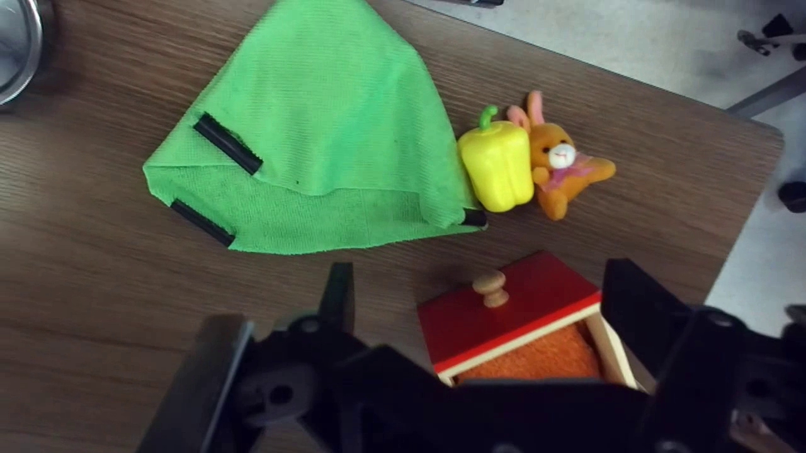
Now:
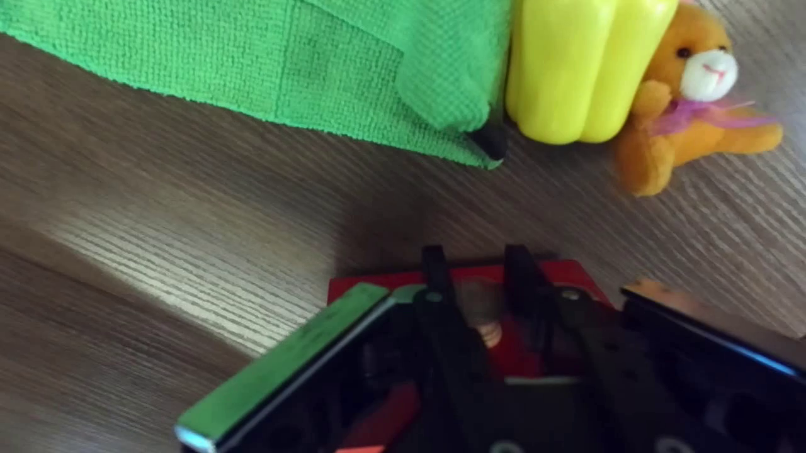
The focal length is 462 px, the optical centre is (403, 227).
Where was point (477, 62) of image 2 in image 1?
[452, 192]
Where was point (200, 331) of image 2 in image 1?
hidden
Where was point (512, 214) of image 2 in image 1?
[507, 249]
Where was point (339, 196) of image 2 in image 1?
[411, 272]
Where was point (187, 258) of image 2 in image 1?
hidden
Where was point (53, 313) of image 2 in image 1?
hidden
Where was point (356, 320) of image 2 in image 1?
on the gripper
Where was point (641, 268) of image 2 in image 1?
[597, 252]
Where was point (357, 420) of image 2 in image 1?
on the gripper
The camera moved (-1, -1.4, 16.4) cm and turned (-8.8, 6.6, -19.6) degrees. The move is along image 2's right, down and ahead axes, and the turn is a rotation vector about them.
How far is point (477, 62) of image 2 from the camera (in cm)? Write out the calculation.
Same point in image 1: (452, 192)
Lens distortion: small
With the camera's turn undone = (452, 192) rotated by (8.8, -6.6, 19.6) degrees = (421, 131)
Disparity in y = 131 - 62 = 69 px
Pixels from centre = 131 - 227 = -96 px
Depth = (focal length * move down - pixels from centre * move ahead) / disparity = (462 * (-1.4) - (-96) * 16.4) / 69 = (-646.8 - (-1574.4)) / 69 = 927.6 / 69 = 13.4 cm
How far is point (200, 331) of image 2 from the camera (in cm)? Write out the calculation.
Same point in image 1: hidden, so can't triangulate
Depth by eye: about 23.3 cm
